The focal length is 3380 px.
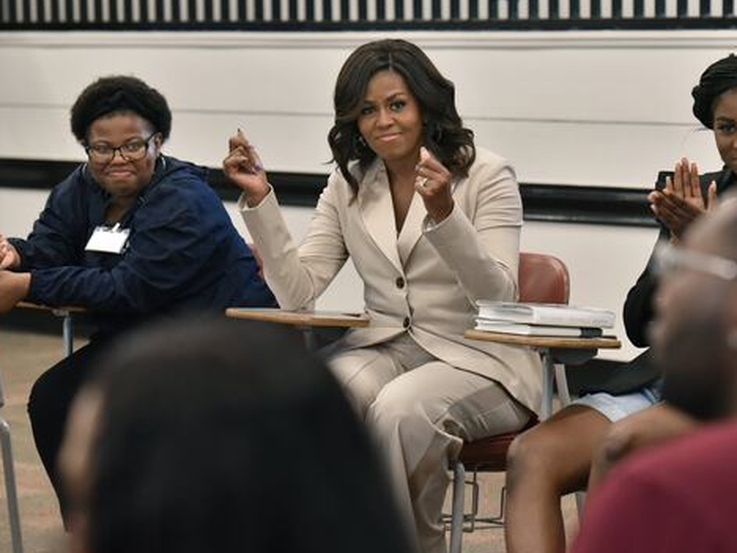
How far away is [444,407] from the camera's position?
24.8 feet

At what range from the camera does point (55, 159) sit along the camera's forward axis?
51.7ft

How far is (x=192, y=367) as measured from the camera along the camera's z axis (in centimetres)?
211

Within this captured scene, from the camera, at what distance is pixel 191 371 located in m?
2.10

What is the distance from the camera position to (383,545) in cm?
210

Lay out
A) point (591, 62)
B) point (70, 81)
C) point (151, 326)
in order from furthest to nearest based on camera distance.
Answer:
point (70, 81) > point (591, 62) > point (151, 326)

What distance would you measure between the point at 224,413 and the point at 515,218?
601 cm

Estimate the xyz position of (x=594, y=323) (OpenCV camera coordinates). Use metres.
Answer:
(0.49, 0.10, 7.34)

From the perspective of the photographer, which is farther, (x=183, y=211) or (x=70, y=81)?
(x=70, y=81)

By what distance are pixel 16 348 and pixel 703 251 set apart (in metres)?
12.8

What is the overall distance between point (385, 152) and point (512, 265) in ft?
1.69

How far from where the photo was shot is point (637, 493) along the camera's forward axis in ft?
8.49

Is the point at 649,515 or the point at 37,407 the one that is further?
the point at 37,407

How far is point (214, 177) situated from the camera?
48.3 ft

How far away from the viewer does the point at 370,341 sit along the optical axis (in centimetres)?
816

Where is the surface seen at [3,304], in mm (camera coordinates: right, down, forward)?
(-891, 69, 8270)

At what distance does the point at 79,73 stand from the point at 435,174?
317 inches

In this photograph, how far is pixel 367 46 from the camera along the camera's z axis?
27.0 ft

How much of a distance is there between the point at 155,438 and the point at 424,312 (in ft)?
19.8

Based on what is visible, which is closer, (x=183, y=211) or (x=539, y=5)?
(x=183, y=211)

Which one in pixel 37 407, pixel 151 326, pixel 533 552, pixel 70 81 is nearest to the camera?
pixel 151 326

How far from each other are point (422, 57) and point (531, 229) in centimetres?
440

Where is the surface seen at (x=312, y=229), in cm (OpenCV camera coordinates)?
(-14, -12, 858)
